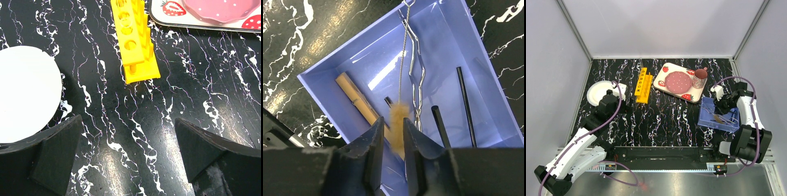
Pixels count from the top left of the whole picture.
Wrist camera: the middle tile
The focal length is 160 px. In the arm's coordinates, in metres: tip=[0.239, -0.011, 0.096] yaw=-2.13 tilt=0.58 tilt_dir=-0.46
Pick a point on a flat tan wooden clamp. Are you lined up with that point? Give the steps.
Flat tan wooden clamp: at (357, 100)
Going straight down, the gripper lands at: (397, 96)
Error right in the image: about -0.054 m
Error up in the image: about 0.000 m
Image right, in the arm's axes = (cos(yaw), sin(yaw)) = (cos(-2.13), sin(-2.13)) = (-0.531, -0.848)
Image up, in the arm's axes = (-sin(yaw), cos(yaw)) = (0.848, -0.531)
Move = error right * image right + error up * image up = -0.054 * (-0.531, -0.848) + 0.000 * (0.848, -0.531) = (0.029, 0.046) m
Target = tip + move = (0.239, -0.011) + (0.029, 0.046) = (0.268, 0.035) m
Length of the move = sqrt(0.029^2 + 0.046^2) = 0.054 m
Lined up (within 0.02 m)? 0.054 >= 0.02, so no
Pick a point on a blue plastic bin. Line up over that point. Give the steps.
Blue plastic bin: at (324, 85)
Going straight down, the gripper lands at: (397, 96)
Error right in the image: about -0.082 m
Error up in the image: about 0.025 m
Image right, in the arm's axes = (cos(yaw), sin(yaw)) = (cos(-2.13), sin(-2.13)) = (-0.531, -0.848)
Image up, in the arm's axes = (-sin(yaw), cos(yaw)) = (0.848, -0.531)
Move = error right * image right + error up * image up = -0.082 * (-0.531, -0.848) + 0.025 * (0.848, -0.531) = (0.065, 0.056) m
Target = tip + move = (0.239, -0.011) + (0.065, 0.056) = (0.304, 0.045) m
Length of the move = sqrt(0.065^2 + 0.056^2) = 0.086 m
Lined up before the move (within 0.02 m)? 0.086 >= 0.02, so no
